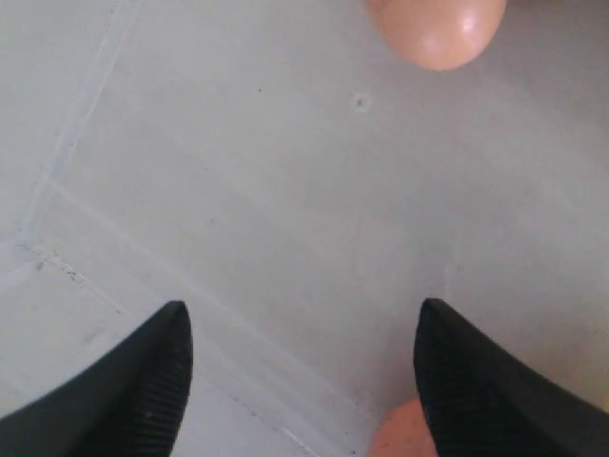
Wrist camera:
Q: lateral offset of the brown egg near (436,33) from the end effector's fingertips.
right by 37 mm
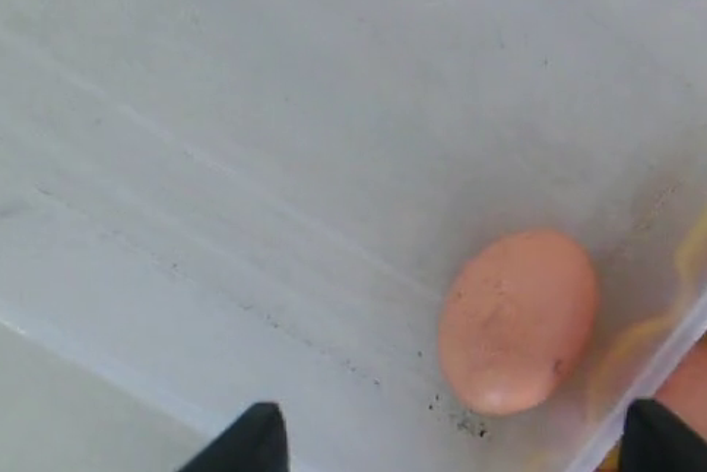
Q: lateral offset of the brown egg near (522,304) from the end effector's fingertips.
right by 18 mm
